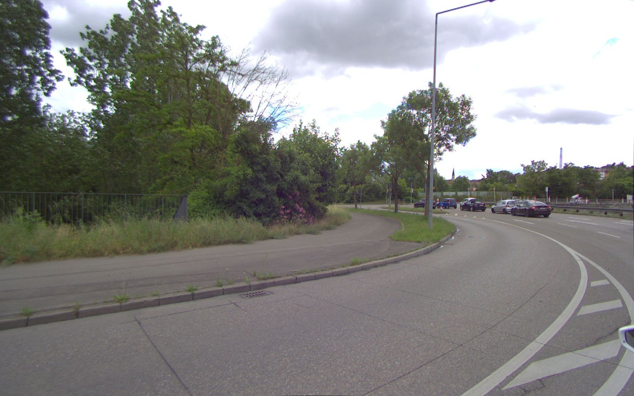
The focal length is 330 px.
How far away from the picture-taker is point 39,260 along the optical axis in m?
6.64

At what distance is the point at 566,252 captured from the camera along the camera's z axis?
10.0m

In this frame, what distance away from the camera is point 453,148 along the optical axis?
21705 mm

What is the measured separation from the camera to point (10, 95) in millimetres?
25178

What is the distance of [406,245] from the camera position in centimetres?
1074

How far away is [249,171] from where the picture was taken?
13315 millimetres

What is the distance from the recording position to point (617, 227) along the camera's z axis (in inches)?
719

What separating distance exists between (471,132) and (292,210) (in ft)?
49.4

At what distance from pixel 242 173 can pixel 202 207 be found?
96.4 inches

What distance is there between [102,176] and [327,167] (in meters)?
26.6

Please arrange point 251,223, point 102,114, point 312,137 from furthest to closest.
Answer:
point 102,114 > point 312,137 > point 251,223

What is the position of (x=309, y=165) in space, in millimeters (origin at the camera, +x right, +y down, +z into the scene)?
(-546, -1777, 17342)

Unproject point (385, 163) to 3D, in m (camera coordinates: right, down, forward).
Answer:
(6.50, -3.55, 32.15)

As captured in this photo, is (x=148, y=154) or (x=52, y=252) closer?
(x=52, y=252)

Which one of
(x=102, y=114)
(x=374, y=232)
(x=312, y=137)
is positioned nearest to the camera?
(x=374, y=232)

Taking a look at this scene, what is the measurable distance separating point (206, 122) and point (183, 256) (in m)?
11.6

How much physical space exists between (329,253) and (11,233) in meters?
7.30

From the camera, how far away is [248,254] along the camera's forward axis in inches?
317

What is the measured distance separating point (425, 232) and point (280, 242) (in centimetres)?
693

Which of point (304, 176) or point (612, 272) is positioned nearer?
point (612, 272)

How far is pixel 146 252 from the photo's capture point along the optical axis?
7852 millimetres

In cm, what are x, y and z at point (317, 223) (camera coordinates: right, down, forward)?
(-8, 104, 1539)

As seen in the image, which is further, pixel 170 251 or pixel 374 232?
pixel 374 232
